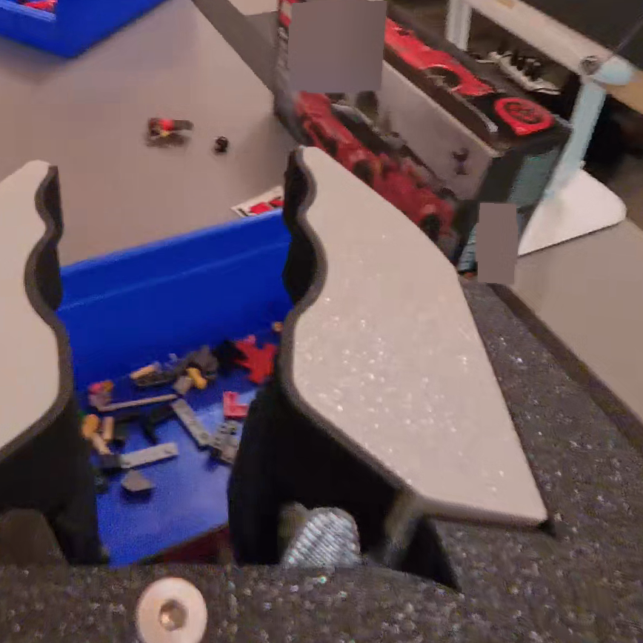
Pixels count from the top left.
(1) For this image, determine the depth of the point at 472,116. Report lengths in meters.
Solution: The point at 472,116 has a depth from the camera of 0.371 meters.
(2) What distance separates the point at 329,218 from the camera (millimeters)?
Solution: The point at 329,218 has a depth from the camera of 106 millimeters.
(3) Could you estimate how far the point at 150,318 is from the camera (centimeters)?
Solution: Seen from the camera, the point at 150,318 lies at a depth of 35.2 centimeters.
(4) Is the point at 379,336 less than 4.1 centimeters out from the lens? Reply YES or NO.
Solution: NO
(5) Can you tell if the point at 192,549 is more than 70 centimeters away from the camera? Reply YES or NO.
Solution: NO
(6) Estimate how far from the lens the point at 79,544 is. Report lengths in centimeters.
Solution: The depth of the point at 79,544 is 30.4 centimeters.
